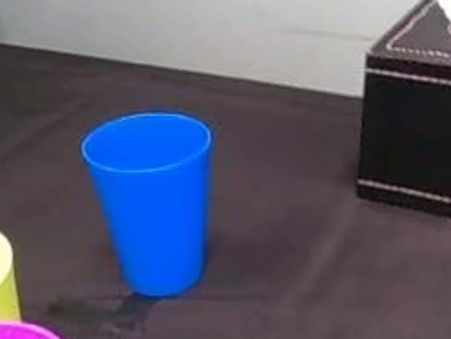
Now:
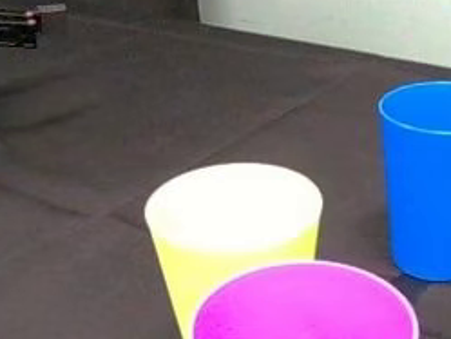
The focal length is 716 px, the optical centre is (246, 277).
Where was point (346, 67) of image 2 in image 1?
[98, 79]
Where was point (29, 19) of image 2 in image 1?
out of view
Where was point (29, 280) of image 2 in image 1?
out of view
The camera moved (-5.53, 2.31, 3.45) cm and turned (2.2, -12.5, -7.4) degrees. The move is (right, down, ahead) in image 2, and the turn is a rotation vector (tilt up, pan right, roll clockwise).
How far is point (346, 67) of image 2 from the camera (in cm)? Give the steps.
Match in image 1: (98, 79)
Lens distortion: small
Corrected for the turn = (98, 79) rotated by (-2.2, 12.5, 7.4) degrees = (281, 104)
Parallax in x = 281 − 346 = -65 px
Pixels from centre = 281 − 246 = 35 px
Depth = (focal length × move right − pixels from centre × move ahead) / parallax = (716 × (-5.53) − 35 × 3.45) / (-65) = (-3959.48 − 120.75) / (-65) = -4080.23 / (-65) = 62.8 cm
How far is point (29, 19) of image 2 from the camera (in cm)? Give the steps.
Match in image 1: out of view, so can't triangulate
Estimated depth ≈ 46.8 cm
